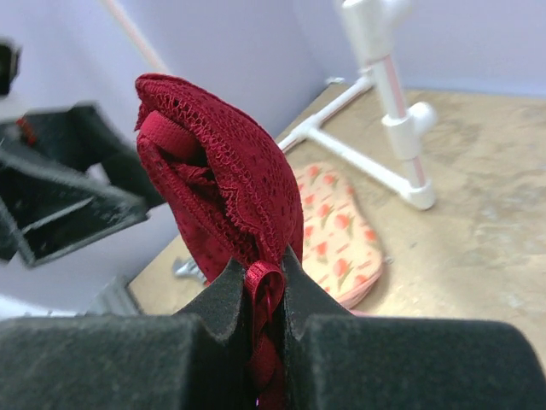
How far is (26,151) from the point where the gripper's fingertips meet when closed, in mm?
173

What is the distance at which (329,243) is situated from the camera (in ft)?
1.844

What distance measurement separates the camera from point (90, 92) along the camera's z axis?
2.307ft

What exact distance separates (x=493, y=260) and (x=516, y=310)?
69 millimetres

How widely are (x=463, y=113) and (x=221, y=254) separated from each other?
0.668 meters

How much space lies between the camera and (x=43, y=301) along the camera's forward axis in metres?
0.764

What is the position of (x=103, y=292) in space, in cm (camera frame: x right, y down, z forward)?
(-38.0, 19.6, 82.0)

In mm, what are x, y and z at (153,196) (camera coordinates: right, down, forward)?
(-94, -7, 291)

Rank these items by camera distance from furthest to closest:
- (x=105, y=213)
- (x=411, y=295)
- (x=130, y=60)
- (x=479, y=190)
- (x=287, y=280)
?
1. (x=130, y=60)
2. (x=479, y=190)
3. (x=411, y=295)
4. (x=105, y=213)
5. (x=287, y=280)

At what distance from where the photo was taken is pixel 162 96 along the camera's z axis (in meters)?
0.113

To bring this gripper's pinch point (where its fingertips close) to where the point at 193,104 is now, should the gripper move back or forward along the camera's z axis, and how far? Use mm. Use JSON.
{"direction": "back", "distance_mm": 39}

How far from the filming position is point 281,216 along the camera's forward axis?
0.121m

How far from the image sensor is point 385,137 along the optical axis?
28.23 inches

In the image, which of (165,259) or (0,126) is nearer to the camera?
(0,126)

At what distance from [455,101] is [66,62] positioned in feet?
2.358

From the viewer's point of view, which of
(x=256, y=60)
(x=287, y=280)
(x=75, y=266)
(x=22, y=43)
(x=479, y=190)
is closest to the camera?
(x=287, y=280)

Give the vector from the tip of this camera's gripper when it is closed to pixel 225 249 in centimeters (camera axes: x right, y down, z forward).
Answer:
(-1.2, -0.4, -3.3)

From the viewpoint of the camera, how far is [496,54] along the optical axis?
631 millimetres

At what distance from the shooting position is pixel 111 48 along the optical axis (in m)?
0.702

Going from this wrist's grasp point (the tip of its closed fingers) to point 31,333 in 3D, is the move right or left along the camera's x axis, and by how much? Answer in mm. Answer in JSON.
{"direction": "left", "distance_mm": 19}

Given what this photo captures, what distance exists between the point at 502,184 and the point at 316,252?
0.282m

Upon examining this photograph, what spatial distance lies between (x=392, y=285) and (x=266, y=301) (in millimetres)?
443

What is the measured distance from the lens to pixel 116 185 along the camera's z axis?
29.8 cm

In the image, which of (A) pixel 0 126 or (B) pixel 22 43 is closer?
(A) pixel 0 126

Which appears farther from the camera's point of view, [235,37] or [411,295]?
[235,37]

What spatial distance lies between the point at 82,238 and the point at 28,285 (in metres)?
0.653

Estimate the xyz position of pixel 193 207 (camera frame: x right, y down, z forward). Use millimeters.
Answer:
(-24, 1, 111)
